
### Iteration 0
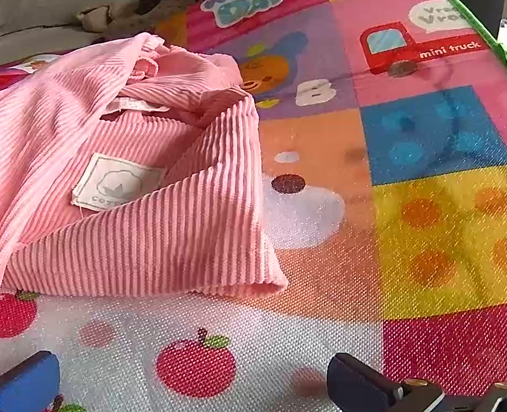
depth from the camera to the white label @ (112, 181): 22.3cm
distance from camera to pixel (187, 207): 16.1cm
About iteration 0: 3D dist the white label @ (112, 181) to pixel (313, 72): 23.9cm
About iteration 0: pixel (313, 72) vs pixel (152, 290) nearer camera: pixel (152, 290)

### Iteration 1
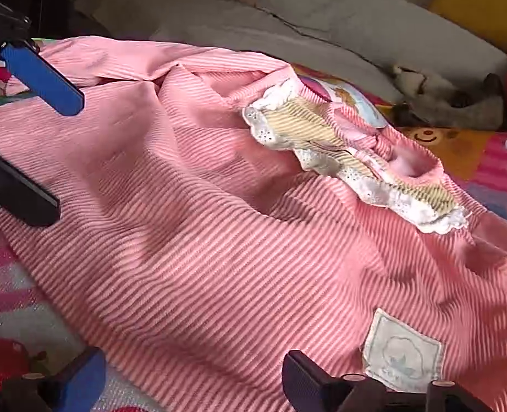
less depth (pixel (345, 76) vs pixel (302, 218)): pixel (302, 218)
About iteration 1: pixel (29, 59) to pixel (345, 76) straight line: 89.4cm
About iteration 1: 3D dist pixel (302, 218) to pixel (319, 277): 3.6cm

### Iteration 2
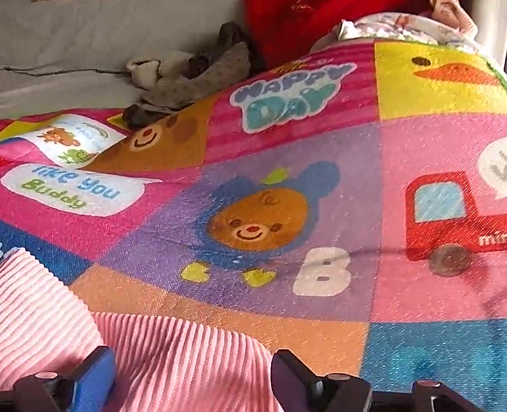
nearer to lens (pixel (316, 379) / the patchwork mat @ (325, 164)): pixel (316, 379)
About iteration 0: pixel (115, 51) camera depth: 30.4cm
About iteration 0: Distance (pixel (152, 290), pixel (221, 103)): 16.6cm
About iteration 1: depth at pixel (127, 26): 132.8cm
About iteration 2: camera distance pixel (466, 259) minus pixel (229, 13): -84.5cm
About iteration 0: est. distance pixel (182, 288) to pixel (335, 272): 7.6cm
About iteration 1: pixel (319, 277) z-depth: 20.3cm
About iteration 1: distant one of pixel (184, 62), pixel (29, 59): pixel (184, 62)
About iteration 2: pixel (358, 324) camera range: 21.5cm
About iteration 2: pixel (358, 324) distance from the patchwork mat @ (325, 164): 16.2cm
